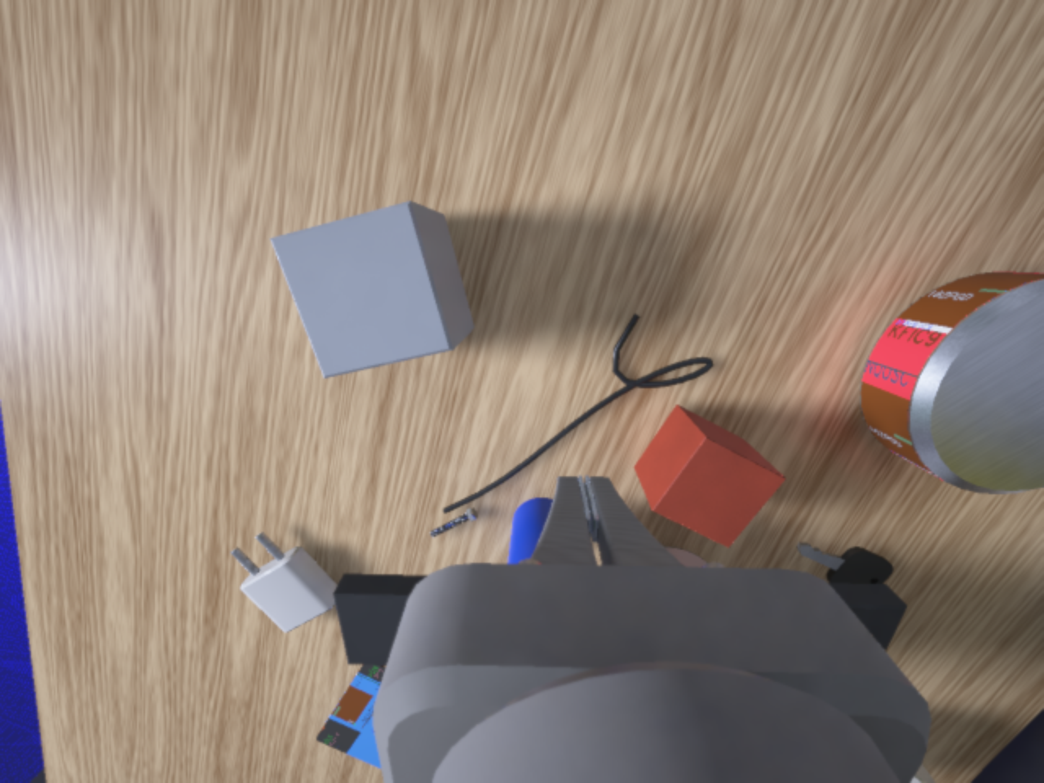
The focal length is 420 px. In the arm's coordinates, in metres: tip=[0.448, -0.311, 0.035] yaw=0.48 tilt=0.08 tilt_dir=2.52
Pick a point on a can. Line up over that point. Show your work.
Can: pixel (964, 384)
Where the gripper would land: (569, 407)
Offset right in the picture ≈ 0.140 m
Offset up in the picture ≈ 0.025 m
Picture right, in the arm's axes = (cos(yaw), sin(yaw)) = (cos(0.48), sin(0.48)) = (0.887, 0.462)
Picture up, in the arm's axes = (-sin(yaw), cos(yaw)) = (-0.462, 0.887)
Move = offset right · picture right + offset up · picture up = 0.140 · (0.887, 0.462) + 0.025 · (-0.462, 0.887) = (0.113, 0.087) m
Goal = tip + move = (0.448, -0.311) + (0.113, 0.087) = (0.561, -0.224) m
Length of the move = √(0.113² + 0.087²) = 0.143 m
Lined up to begin with (within 0.02 m)? 0.143 ≥ 0.02, so no
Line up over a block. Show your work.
Block: pixel (705, 477)
Where the gripper would land: (569, 407)
Offset right in the picture ≈ 0.053 m
Offset up in the picture ≈ -0.014 m
Picture right, in the arm's axes = (cos(yaw), sin(yaw)) = (cos(0.48), sin(0.48)) = (0.887, 0.462)
Picture up, in the arm's axes = (-sin(yaw), cos(yaw)) = (-0.462, 0.887)
Move = offset right · picture right + offset up · picture up = 0.053 · (0.887, 0.462) + (-0.014) · (-0.462, 0.887) = (0.053, 0.012) m
Goal = tip + move = (0.448, -0.311) + (0.053, 0.012) = (0.501, -0.299) m
Length of the move = √(0.053² + 0.012²) = 0.054 m
Lined up to begin with (within 0.02 m)? 0.054 ≥ 0.02, so no
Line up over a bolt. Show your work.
Bolt: pixel (455, 522)
Where the gripper would land: (569, 407)
Offset right in the picture ≈ -0.056 m
Offset up in the picture ≈ -0.063 m
Picture right, in the arm's axes = (cos(yaw), sin(yaw)) = (cos(0.48), sin(0.48)) = (0.887, 0.462)
Picture up, in the arm's axes = (-sin(yaw), cos(yaw)) = (-0.462, 0.887)
Move = offset right · picture right + offset up · picture up = -0.056 · (0.887, 0.462) + (-0.063) · (-0.462, 0.887) = (-0.021, -0.082) m
Goal = tip + move = (0.448, -0.311) + (-0.021, -0.082) = (0.427, -0.393) m
Length of the move = √((-0.021)² + (-0.082)²) = 0.085 m
Lined up to begin with (within 0.02 m)? 0.085 ≥ 0.02, so no
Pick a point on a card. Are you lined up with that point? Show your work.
Card: pixel (356, 718)
Where the gripper would land: (569, 407)
Offset right in the picture ≈ -0.127 m
Offset up in the picture ≈ -0.218 m
Picture right, in the arm's axes = (cos(yaw), sin(yaw)) = (cos(0.48), sin(0.48)) = (0.887, 0.462)
Picture up, in the arm's axes = (-sin(yaw), cos(yaw)) = (-0.462, 0.887)
Move = offset right · picture right + offset up · picture up = -0.127 · (0.887, 0.462) + (-0.218) · (-0.462, 0.887) = (-0.012, -0.252) m
Goal = tip + move = (0.448, -0.311) + (-0.012, -0.252) = (0.436, -0.563) m
Length of the move = √((-0.012)² + (-0.252)²) = 0.252 m
Lined up (within 0.02 m)? 0.252 ≥ 0.02, so no
